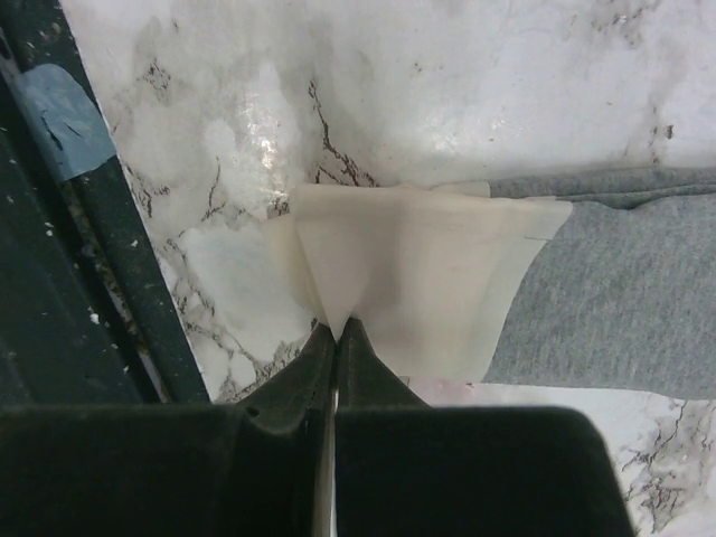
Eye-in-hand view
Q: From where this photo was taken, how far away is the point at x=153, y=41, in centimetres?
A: about 11.4 cm
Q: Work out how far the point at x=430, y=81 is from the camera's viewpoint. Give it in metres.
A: about 0.118 m
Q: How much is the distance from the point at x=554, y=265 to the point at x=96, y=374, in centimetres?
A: about 17.8 cm
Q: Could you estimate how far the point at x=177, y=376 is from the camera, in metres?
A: about 0.187 m
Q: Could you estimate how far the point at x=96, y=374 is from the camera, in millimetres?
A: about 176 mm
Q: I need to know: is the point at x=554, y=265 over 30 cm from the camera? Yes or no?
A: no
